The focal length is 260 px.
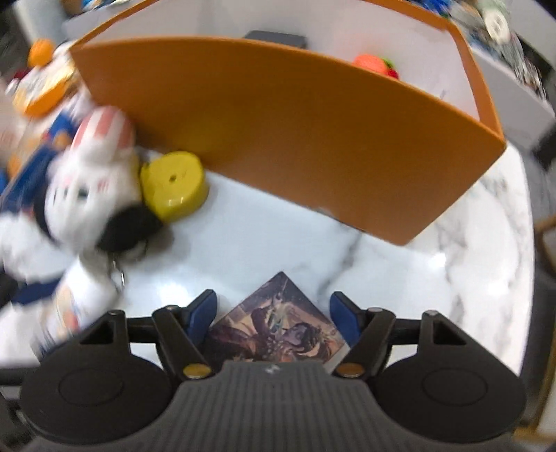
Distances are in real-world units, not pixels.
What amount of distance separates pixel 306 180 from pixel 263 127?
0.143 ft

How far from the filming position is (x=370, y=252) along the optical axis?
0.577 ft

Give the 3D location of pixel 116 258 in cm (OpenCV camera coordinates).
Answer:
(-12.0, 1.9, 17.0)

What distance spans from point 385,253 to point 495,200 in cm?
16.0

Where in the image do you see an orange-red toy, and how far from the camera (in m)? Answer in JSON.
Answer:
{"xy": [374, 64], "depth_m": 0.213}

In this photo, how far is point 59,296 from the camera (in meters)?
0.13

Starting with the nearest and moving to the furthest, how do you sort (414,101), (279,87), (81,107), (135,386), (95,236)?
(135,386), (414,101), (279,87), (95,236), (81,107)

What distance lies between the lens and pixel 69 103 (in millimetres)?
152

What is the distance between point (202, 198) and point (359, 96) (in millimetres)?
131

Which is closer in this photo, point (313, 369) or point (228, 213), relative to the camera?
point (313, 369)

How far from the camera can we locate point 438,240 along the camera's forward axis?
0.18 meters

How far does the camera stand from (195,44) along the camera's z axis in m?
0.09

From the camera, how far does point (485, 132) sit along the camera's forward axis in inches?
2.83

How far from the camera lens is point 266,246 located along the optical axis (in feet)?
0.58

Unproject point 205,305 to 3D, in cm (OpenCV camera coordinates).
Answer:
(-3.3, 3.3, 11.6)

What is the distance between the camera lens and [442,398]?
0.04m

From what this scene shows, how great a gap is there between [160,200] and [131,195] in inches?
1.03

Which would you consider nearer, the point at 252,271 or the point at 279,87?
the point at 279,87
